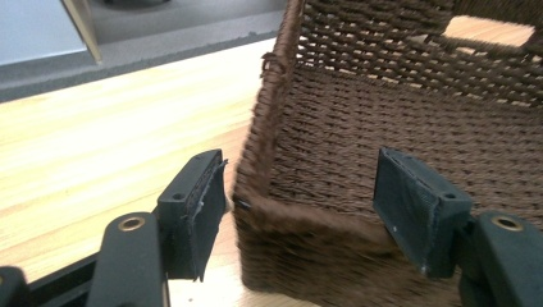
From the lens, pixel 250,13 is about 1601 millimetres away.
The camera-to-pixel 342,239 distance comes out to 116 millimetres.
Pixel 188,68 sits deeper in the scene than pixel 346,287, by 183 millimetres.
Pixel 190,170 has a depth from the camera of 84 millimetres.
